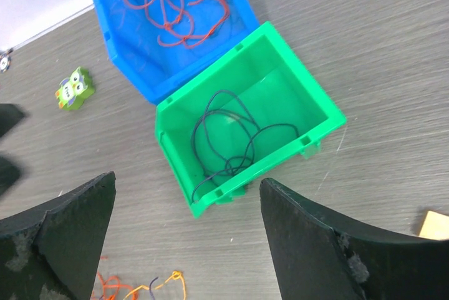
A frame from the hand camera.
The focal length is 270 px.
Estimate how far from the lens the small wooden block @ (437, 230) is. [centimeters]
23.0 cm
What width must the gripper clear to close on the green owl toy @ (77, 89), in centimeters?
7.4 cm
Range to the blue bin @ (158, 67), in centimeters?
37.3 cm
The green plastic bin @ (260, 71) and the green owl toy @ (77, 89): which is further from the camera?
the green owl toy
